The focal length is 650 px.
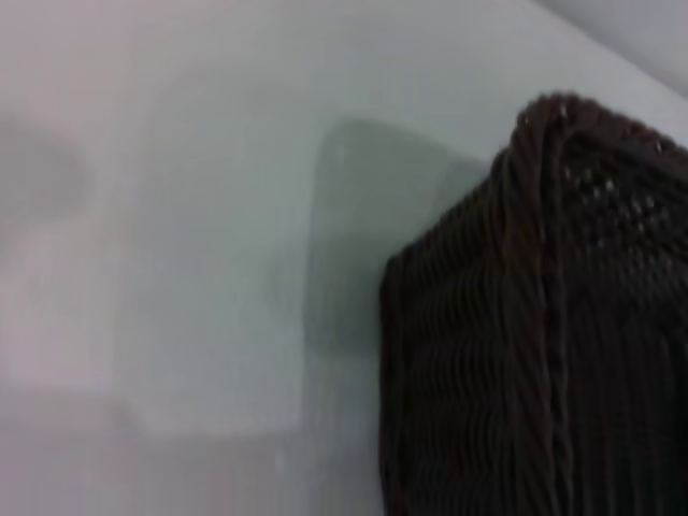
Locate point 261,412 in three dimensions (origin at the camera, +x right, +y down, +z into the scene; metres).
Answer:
(-0.029, 0.058, 0.252)

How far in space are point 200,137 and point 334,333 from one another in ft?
0.327

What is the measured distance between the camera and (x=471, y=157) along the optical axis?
1.211 feet

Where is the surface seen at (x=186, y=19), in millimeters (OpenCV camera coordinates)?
(-64, -103, 282)

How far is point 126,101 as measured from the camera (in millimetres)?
254

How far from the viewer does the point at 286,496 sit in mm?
250

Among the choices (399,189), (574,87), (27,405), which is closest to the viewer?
(27,405)

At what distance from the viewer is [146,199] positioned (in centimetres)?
24.8

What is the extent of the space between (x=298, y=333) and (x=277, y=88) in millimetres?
114

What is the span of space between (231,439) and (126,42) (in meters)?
0.160

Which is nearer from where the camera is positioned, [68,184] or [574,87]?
[68,184]

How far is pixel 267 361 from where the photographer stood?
25.9cm

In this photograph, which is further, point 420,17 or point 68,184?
point 420,17

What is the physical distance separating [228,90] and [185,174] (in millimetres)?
48

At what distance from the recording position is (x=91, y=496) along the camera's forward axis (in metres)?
0.212

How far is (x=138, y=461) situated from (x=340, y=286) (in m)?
0.111

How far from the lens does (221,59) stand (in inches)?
11.27

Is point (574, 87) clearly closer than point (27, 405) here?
No

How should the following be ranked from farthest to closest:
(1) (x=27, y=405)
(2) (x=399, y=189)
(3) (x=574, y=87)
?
(3) (x=574, y=87), (2) (x=399, y=189), (1) (x=27, y=405)

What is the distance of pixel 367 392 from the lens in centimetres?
28.3

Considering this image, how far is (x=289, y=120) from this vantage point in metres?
0.300

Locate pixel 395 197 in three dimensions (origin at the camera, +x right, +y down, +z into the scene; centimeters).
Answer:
(2.9, -3.2, 32.6)
